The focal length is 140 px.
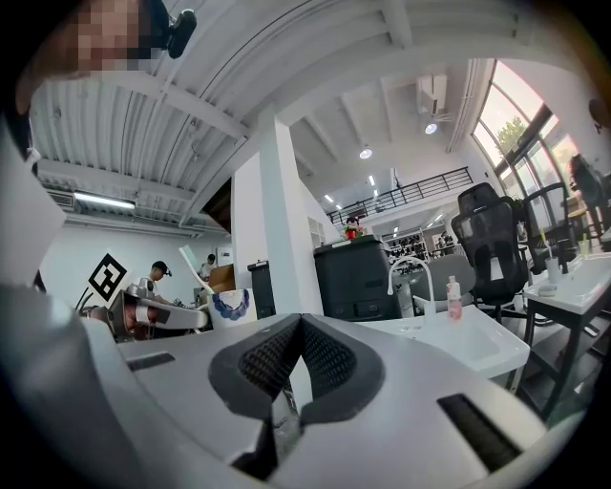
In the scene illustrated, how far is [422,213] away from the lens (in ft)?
15.647

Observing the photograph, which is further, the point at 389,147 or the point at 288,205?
the point at 389,147

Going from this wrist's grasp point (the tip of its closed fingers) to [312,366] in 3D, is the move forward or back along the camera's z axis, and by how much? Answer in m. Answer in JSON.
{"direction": "back", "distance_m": 0.025}

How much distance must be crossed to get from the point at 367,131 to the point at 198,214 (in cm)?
607.7

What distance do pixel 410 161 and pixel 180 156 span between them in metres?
7.158

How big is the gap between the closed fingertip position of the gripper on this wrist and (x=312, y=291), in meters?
0.840

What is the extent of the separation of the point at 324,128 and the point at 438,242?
6.328m

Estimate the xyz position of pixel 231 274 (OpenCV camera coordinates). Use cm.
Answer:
(-88.6, 39.4, 159.9)

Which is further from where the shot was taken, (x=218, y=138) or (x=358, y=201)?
(x=358, y=201)

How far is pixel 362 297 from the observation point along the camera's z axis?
2.907ft

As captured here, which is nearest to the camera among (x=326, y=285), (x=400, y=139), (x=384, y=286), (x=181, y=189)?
(x=384, y=286)

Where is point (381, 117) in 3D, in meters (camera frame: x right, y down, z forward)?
(2.665, -4.344, 3.774)

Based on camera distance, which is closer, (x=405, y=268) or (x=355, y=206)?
(x=405, y=268)

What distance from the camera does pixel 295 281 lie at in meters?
0.807

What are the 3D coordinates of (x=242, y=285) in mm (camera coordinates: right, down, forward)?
(-711, 487, 1508)

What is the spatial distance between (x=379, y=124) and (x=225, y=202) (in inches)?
224.54

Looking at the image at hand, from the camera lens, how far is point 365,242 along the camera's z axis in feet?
2.934

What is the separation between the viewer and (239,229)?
1681mm

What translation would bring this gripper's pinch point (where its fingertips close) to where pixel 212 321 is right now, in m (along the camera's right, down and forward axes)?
(-0.137, 0.071, 0.078)

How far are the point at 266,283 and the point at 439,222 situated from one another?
283.85 inches

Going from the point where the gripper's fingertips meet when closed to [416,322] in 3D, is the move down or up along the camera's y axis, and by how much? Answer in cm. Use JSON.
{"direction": "down", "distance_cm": 36.0}

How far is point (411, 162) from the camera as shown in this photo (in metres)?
4.658

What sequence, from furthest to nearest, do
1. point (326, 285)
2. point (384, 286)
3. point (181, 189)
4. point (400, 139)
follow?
point (400, 139), point (181, 189), point (326, 285), point (384, 286)

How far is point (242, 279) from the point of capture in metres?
1.527

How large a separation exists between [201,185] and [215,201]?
547 millimetres

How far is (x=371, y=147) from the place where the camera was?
5189mm

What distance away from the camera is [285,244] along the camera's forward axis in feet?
2.841
